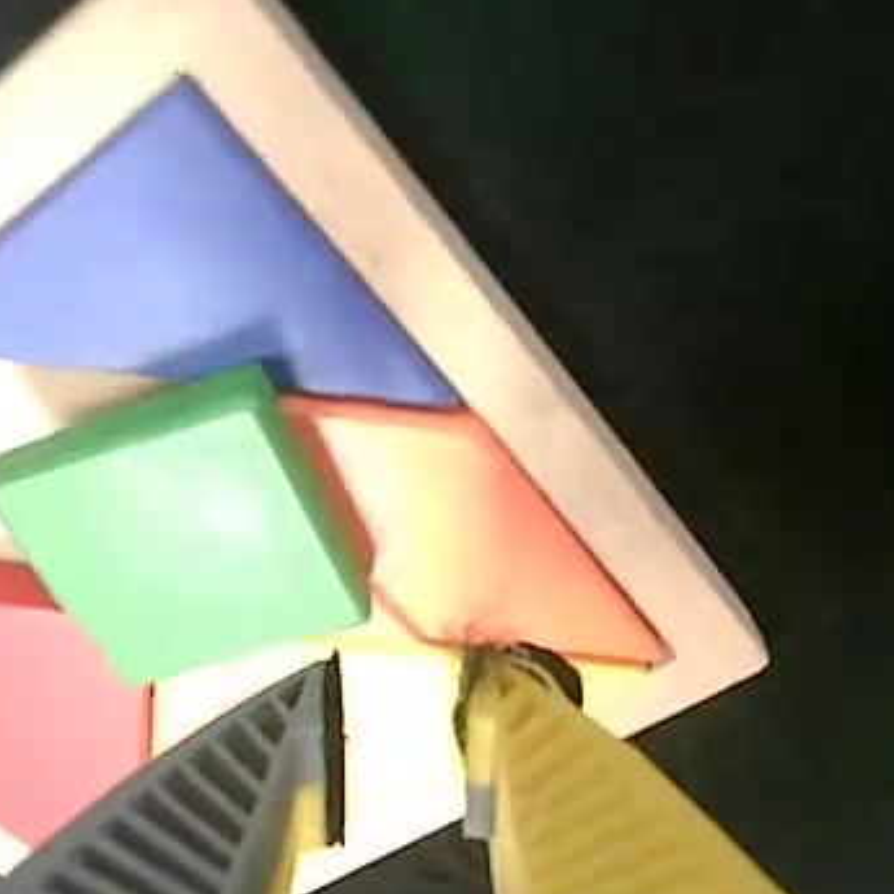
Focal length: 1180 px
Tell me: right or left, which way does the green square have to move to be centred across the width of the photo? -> right
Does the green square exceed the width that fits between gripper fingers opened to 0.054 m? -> no
